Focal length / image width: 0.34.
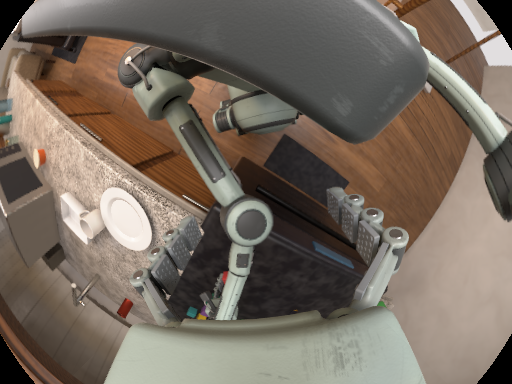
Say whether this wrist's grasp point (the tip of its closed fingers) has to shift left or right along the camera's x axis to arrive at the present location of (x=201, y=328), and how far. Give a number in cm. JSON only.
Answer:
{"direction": "left", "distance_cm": 2.0}

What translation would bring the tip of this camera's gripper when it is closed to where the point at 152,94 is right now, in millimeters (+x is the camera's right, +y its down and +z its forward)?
(-164, -170, 62)

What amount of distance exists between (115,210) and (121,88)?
1330 mm

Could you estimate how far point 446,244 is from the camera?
1095 millimetres

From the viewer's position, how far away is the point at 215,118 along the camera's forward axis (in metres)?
0.68

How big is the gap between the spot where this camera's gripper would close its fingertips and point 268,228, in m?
0.15

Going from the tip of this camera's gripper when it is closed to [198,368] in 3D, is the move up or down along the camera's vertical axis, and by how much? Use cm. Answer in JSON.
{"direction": "down", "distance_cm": 2.2}

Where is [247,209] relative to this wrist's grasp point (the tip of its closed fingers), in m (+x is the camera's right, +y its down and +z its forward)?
(-0.017, 0.008, 0.128)

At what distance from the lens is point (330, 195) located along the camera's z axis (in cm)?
13.1

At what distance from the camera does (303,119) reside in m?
1.17

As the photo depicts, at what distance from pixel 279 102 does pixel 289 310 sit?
87.5cm

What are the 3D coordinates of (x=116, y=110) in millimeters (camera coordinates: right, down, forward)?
(-1273, -744, 1130)

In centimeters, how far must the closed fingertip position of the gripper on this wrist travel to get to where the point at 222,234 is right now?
40.4

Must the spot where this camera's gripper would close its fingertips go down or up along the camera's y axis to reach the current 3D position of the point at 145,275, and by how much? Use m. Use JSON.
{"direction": "down", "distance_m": 0.029}

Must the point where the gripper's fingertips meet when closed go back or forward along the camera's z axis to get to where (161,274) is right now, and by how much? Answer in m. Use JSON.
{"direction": "back", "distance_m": 0.060}

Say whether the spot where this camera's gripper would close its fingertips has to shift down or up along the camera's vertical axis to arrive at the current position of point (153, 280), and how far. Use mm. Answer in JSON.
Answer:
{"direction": "down", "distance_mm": 34}

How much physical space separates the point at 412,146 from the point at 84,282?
3.54 meters

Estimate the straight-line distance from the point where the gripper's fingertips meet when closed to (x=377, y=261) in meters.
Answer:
0.10

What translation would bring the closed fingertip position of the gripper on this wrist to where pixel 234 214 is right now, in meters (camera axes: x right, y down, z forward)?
(-0.038, 0.016, 0.125)

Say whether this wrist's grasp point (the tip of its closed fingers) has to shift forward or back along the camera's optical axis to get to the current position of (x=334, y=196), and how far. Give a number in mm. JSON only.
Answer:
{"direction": "back", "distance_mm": 25}
